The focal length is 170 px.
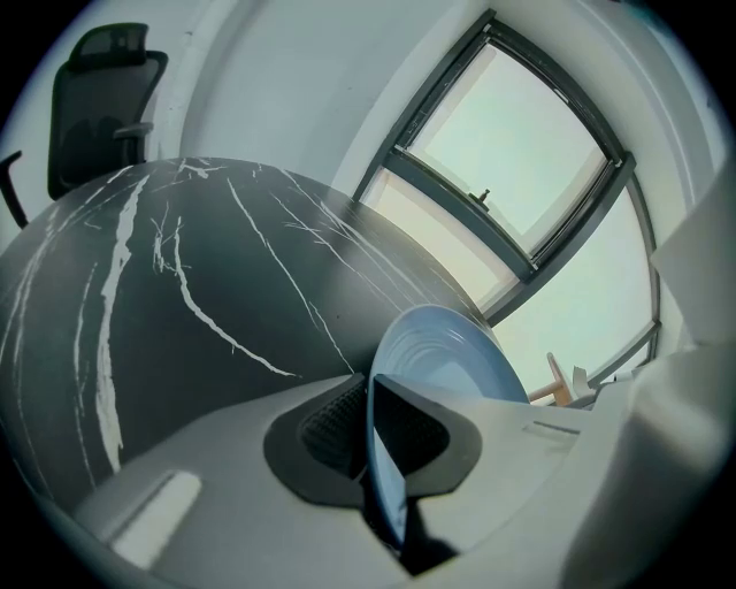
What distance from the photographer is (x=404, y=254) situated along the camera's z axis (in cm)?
35.8

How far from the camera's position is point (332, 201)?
1.209ft

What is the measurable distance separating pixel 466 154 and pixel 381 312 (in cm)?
82.6

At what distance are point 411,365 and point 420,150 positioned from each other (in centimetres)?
85.0

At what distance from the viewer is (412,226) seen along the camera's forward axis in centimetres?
78.3

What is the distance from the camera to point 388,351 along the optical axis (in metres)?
0.145

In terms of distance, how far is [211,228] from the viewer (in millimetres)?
139

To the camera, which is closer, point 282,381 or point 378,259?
point 282,381

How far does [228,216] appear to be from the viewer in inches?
6.45

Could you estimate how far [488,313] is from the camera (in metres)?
0.807

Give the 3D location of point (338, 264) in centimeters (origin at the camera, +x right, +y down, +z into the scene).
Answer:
(-3.5, -3.3, 21.2)

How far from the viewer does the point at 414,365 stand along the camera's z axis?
0.504 feet

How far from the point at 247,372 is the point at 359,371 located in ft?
0.260

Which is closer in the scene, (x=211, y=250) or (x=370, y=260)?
(x=211, y=250)

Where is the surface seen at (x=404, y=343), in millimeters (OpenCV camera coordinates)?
(35, 50, 157)

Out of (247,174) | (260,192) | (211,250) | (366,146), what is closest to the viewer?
(211,250)

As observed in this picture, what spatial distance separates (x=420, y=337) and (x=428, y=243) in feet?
2.406

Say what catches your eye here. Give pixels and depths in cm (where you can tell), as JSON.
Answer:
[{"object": "plate", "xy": [460, 352], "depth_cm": 19.0}, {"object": "large window", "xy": [518, 150]}]
